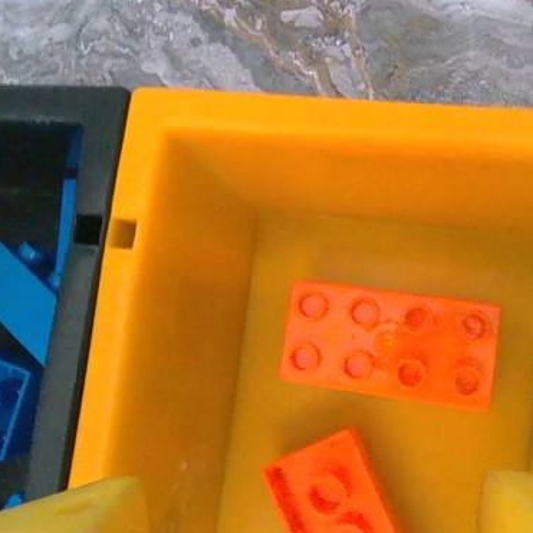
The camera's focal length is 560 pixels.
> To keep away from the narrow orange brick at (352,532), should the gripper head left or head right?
left
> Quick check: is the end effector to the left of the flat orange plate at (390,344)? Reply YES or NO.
YES
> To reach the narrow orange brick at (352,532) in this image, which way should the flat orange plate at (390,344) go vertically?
down
